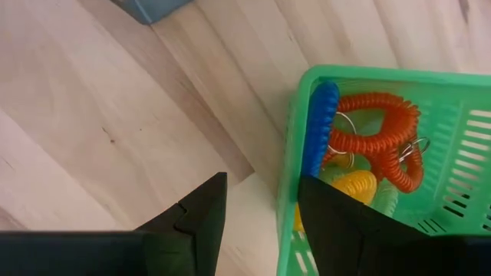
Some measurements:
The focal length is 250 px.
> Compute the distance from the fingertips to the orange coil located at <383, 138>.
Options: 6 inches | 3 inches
3 inches
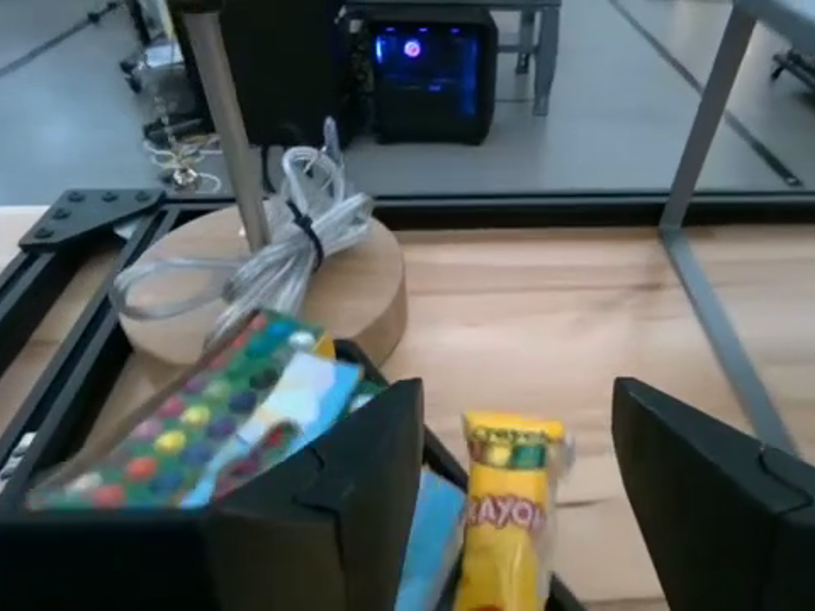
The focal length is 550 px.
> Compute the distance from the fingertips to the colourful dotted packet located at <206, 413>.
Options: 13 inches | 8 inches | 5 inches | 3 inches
3 inches
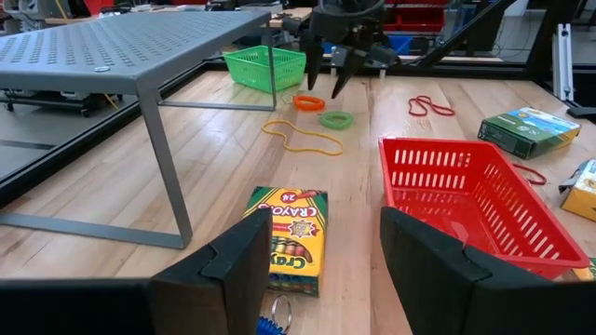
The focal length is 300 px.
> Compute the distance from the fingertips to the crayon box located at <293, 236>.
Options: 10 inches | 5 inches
5 inches
